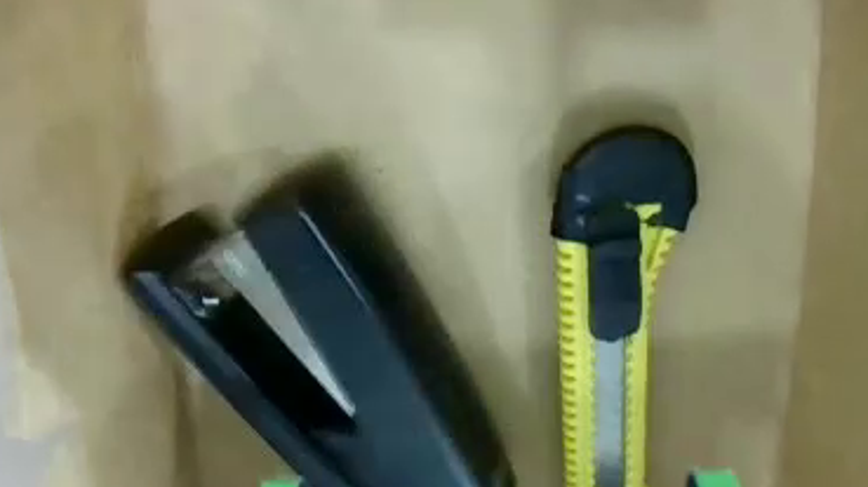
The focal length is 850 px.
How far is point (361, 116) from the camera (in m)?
0.21
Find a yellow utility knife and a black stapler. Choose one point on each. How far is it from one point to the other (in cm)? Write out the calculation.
Yellow utility knife: pixel (624, 196), depth ≈ 20.9 cm
Black stapler: pixel (295, 309), depth ≈ 19.6 cm
Gap in the image plane ≈ 8.3 cm
Depth gap = 20.9 - 19.6 = 1.3 cm
Total distance = √(gap in the image plane² + depth gap²) = √(8.3² + 1.3²) = 8.4 cm
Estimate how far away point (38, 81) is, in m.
0.15
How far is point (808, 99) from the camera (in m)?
0.21
